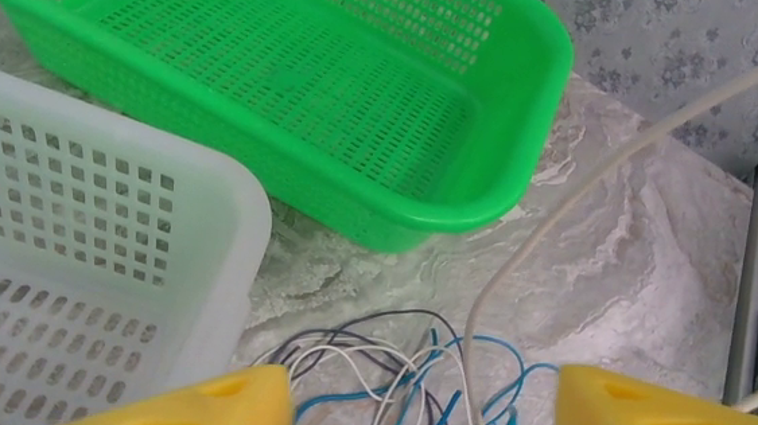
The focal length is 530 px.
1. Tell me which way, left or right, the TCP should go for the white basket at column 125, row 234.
left
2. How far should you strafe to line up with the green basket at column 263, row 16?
0.135 m left
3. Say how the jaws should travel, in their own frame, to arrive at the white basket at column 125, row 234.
0.148 m left, then 0.059 m down, then 0.159 m forward
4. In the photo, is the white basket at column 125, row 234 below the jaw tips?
no
